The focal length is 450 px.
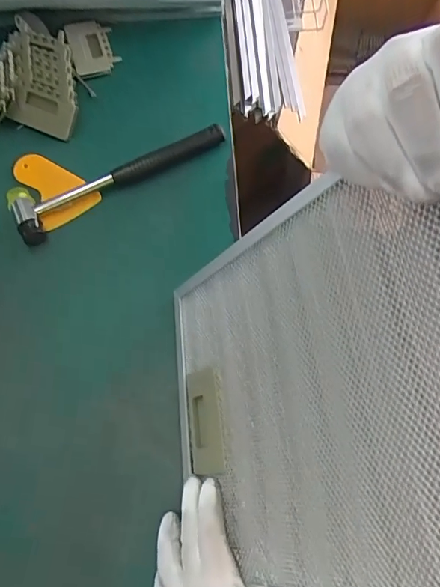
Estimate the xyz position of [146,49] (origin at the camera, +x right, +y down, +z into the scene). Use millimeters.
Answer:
(-99, -327, 610)

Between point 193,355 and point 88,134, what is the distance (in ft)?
1.045

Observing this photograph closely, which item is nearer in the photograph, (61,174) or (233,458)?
(233,458)

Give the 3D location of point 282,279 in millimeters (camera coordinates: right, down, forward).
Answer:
(44, -10, 321)

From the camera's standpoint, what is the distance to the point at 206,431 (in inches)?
15.16

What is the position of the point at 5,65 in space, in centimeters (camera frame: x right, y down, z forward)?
(-24.5, -26.0, 51.8)

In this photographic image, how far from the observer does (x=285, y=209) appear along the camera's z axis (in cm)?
31.2

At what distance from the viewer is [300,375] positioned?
305 mm

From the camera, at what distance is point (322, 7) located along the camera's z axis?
32.27 inches

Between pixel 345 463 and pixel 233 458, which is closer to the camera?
pixel 345 463

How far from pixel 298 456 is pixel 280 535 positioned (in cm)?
5.6

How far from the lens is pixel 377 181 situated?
0.757 feet

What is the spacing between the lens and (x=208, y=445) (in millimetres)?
381

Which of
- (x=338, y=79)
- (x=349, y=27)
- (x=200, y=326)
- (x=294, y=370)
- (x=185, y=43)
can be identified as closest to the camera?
(x=294, y=370)

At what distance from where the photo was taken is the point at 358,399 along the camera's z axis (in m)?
0.266

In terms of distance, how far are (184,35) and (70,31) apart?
144 mm

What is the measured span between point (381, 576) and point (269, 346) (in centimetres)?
15.2

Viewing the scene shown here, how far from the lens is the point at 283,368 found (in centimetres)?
31.7

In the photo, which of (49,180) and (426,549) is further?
(49,180)

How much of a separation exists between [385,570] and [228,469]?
0.457 feet

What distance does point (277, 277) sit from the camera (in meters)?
0.325

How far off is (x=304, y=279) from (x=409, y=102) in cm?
13.2

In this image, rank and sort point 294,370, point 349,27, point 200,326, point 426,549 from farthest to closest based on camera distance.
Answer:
1. point 349,27
2. point 200,326
3. point 294,370
4. point 426,549
